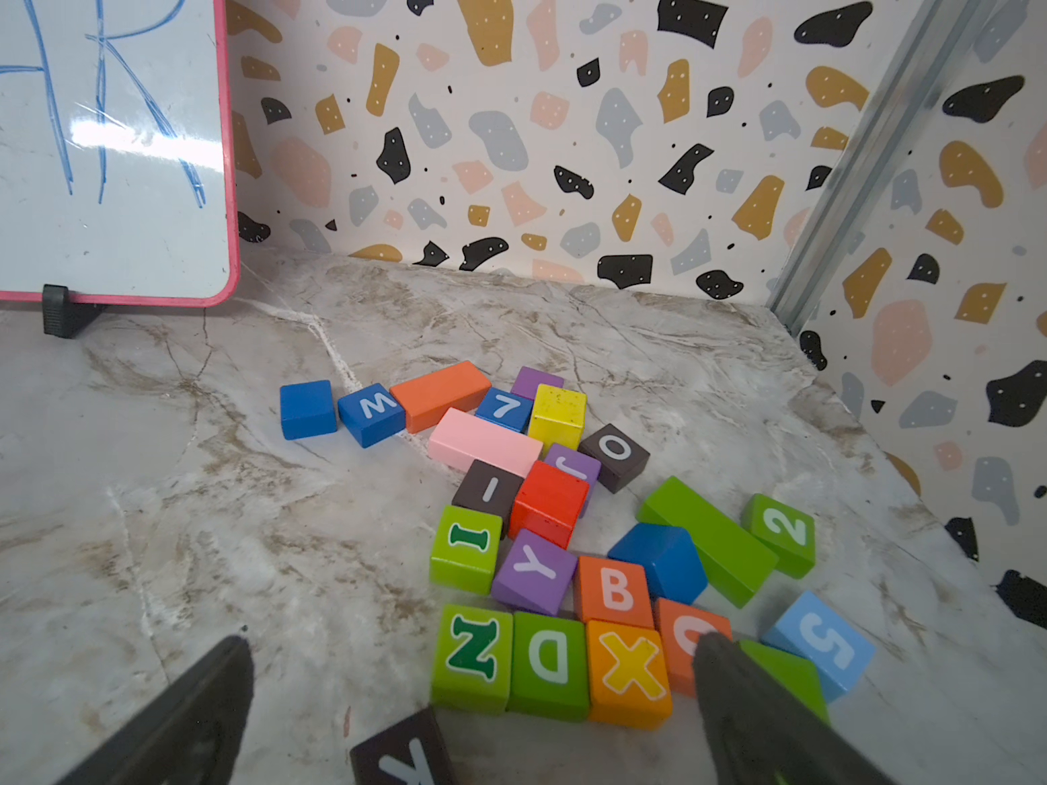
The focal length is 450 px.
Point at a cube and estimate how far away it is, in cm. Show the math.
Location: (549, 656)
Edges: (513, 665), (587, 669)
Apparent size = sqrt((587 - 513)^2 + (669 - 665)^2) = 74 px
Physical size ≈ 2.8 cm
Depth = focal length * physical size / apparent size = 450 * 2.8 / 74 = 17.0 cm
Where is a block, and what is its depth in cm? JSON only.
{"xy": [737, 558], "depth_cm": 21.3}
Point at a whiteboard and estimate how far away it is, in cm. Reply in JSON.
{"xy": [37, 149], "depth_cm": 29.3}
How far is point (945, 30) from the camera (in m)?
0.326
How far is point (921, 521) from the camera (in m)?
0.261
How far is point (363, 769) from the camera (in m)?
0.144
